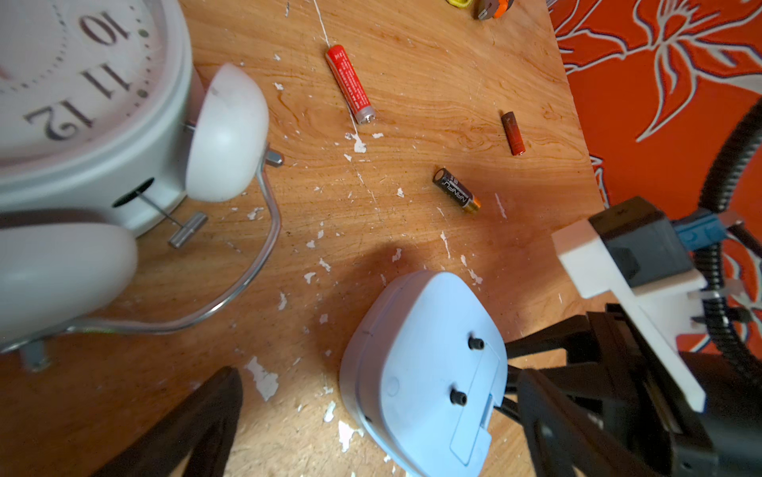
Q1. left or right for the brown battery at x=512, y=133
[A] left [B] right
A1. [B] right

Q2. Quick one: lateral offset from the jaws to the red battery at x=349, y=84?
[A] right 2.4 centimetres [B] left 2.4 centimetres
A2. [B] left 2.4 centimetres

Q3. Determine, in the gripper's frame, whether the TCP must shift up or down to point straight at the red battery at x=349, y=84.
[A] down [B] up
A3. [B] up

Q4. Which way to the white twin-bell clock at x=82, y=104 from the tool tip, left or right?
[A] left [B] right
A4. [A] left

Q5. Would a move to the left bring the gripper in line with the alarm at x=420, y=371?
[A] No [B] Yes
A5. [A] No

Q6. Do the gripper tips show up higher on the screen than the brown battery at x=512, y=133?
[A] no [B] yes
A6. [A] no

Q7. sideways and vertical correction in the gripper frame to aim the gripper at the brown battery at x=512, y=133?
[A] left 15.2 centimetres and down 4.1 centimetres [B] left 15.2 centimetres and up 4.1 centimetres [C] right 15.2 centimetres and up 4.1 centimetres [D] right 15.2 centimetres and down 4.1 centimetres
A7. [C] right 15.2 centimetres and up 4.1 centimetres

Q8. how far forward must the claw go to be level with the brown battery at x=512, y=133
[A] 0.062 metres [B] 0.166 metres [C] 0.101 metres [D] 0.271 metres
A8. [D] 0.271 metres

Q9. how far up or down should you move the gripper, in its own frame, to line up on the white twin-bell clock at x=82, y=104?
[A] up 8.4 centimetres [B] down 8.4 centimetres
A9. [A] up 8.4 centimetres

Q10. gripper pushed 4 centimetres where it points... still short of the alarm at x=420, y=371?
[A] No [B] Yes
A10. [A] No

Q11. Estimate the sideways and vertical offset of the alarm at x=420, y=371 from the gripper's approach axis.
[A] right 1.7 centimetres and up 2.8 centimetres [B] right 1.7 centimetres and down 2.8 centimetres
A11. [B] right 1.7 centimetres and down 2.8 centimetres

